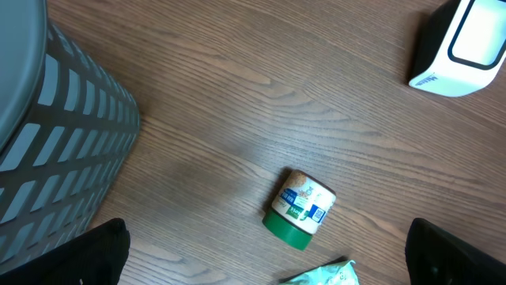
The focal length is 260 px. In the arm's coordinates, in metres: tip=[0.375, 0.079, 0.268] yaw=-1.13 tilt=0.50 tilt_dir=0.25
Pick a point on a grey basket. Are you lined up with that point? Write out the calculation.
Grey basket: at (69, 123)
Going straight down, the gripper lands at: (233, 173)
Offset right in the picture ≈ -0.107 m
Offset up in the picture ≈ 0.047 m
Picture right, in the arm's axes = (cos(yaw), sin(yaw)) = (cos(-1.13), sin(-1.13)) = (0.427, -0.904)
Picture up, in the arm's axes = (-sin(yaw), cos(yaw)) = (0.904, 0.427)
Move = offset right × picture right + offset up × picture up = -0.107 × (0.427, -0.904) + 0.047 × (0.904, 0.427) = (-0.003, 0.117) m
Goal = tip + move = (0.375, 0.079) + (-0.003, 0.117) = (0.372, 0.196) m
Length of the move = √((-0.003)² + 0.117²) = 0.117 m
Lined up (within 0.02 m)? 0.117 ≥ 0.02, so no
